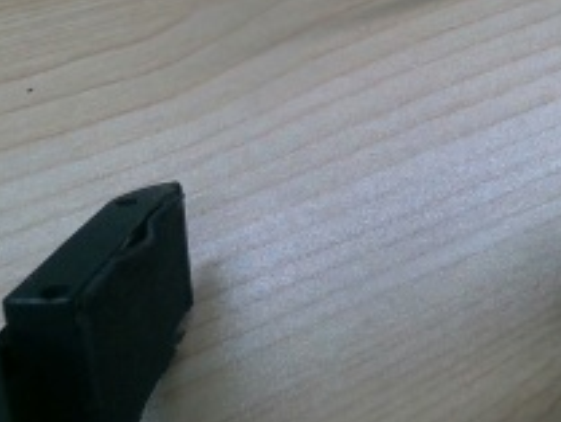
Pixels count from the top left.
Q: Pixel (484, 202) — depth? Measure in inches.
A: 4.3 in
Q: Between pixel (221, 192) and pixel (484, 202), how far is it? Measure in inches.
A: 2.0 in
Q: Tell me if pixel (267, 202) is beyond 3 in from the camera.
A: yes
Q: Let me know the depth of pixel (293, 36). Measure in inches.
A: 5.3 in
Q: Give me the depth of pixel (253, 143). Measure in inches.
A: 4.8 in
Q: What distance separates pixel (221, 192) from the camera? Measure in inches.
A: 4.6 in
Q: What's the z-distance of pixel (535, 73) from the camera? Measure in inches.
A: 4.8 in
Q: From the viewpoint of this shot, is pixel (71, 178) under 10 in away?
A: yes
